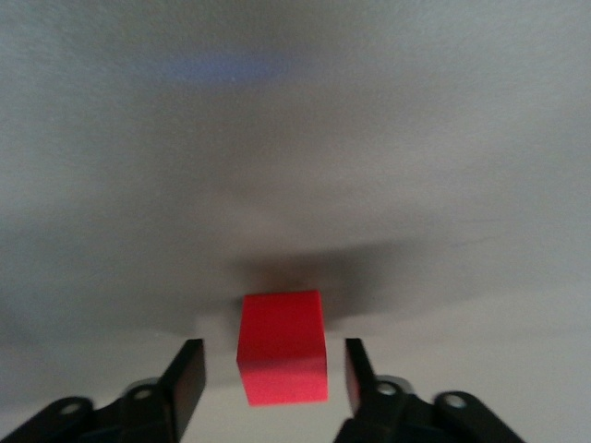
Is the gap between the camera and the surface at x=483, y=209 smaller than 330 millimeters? yes
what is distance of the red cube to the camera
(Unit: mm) 147 millimeters
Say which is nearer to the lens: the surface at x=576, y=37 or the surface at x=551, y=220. the surface at x=576, y=37
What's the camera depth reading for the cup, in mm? not found
